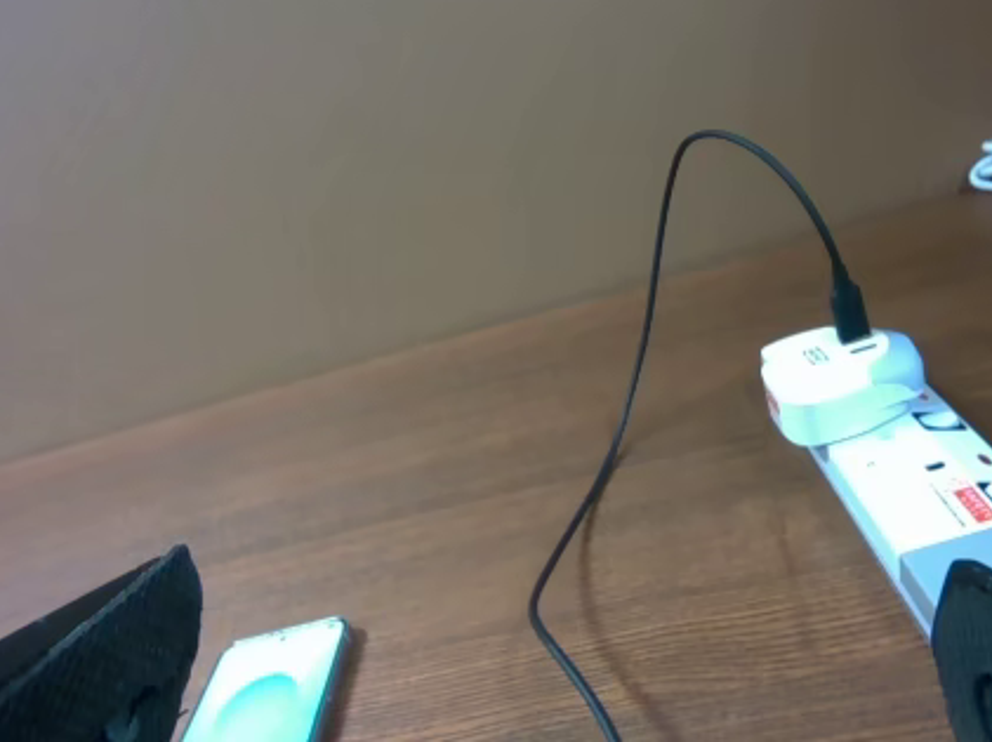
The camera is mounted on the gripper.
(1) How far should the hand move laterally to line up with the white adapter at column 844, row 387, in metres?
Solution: Right 0.120 m.
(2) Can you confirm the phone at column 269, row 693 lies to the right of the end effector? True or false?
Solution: False.
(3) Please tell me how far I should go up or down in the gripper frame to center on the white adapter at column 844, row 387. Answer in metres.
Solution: Down 0.096 m.
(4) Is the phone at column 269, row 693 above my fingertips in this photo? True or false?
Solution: False.
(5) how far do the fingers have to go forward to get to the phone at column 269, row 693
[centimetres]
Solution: 16.7 cm.
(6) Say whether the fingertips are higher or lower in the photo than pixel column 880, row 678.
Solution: Higher.
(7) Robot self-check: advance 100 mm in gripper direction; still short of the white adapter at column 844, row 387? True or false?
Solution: True.
